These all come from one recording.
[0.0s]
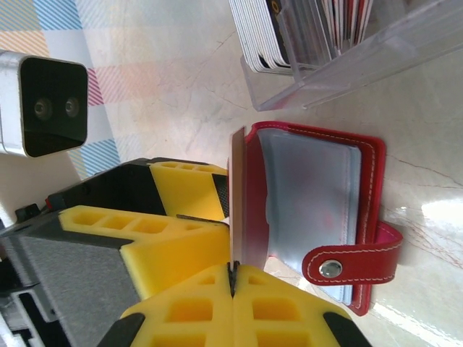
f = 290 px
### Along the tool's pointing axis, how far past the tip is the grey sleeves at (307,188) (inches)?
2.8

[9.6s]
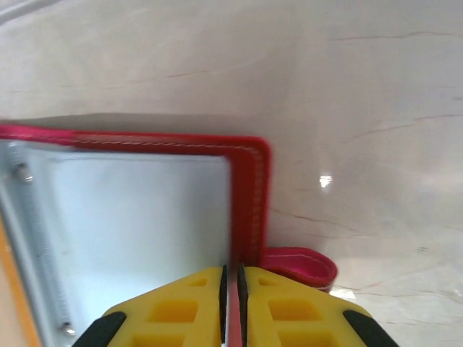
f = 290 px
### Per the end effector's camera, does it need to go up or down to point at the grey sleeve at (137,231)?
up

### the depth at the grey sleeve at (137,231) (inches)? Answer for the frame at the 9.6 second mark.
3.6

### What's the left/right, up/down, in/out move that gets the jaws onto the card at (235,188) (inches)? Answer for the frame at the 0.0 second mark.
0.0 right, 1.1 up, 0.5 forward

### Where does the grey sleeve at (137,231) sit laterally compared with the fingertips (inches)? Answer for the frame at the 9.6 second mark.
1.2 left

